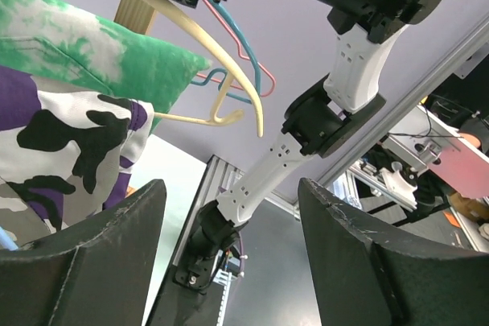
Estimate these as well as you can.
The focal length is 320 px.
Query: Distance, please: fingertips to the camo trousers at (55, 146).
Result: ~16.1 centimetres
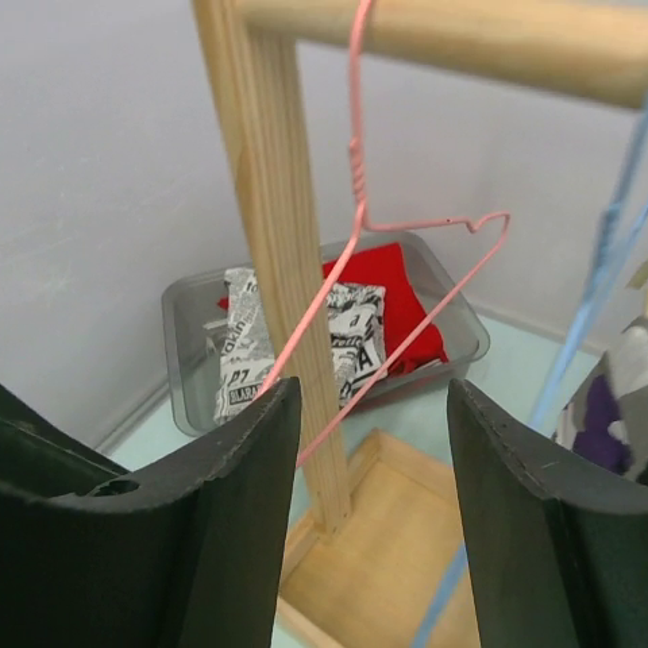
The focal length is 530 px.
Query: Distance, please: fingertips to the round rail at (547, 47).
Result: ~11.8 centimetres
